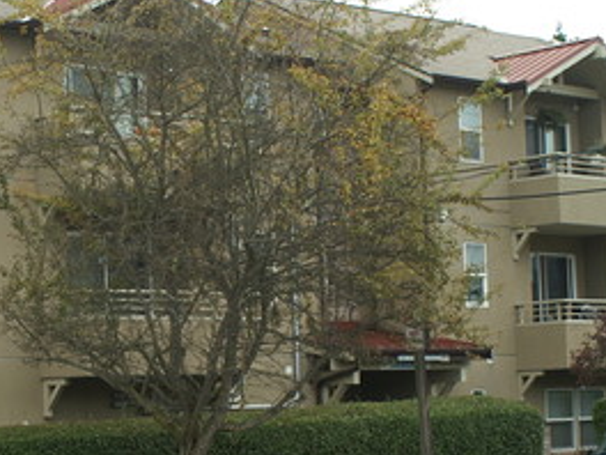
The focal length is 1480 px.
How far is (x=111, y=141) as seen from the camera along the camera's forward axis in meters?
16.5

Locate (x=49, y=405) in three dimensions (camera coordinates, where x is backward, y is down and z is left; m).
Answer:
(-24.37, 2.96, 4.23)

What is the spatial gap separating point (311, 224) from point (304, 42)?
2353 millimetres

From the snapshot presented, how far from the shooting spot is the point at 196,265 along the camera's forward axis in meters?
16.1

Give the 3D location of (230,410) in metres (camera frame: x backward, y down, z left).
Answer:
(-22.96, 2.85, 1.12)

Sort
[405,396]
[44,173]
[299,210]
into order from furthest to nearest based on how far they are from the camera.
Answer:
[405,396] → [44,173] → [299,210]

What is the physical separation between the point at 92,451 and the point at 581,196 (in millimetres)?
15960

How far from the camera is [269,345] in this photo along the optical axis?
57.7ft

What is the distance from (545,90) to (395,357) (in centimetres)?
949

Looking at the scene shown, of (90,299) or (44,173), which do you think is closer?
(90,299)

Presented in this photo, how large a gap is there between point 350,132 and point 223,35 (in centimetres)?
173

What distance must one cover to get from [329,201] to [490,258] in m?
17.4

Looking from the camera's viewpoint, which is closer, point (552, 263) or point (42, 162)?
point (42, 162)

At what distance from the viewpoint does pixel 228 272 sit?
1617 centimetres

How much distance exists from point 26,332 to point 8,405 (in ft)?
27.2

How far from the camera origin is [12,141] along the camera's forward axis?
16.6 metres

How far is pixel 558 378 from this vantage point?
33.6 meters

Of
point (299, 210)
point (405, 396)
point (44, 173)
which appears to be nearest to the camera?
point (299, 210)

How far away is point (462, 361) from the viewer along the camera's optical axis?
29.6 metres

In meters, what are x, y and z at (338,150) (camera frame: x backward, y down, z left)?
(-16.12, -0.82, -0.38)

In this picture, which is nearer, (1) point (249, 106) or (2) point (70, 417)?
(1) point (249, 106)

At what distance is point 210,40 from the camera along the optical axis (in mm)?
16082

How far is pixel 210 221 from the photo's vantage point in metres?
15.9
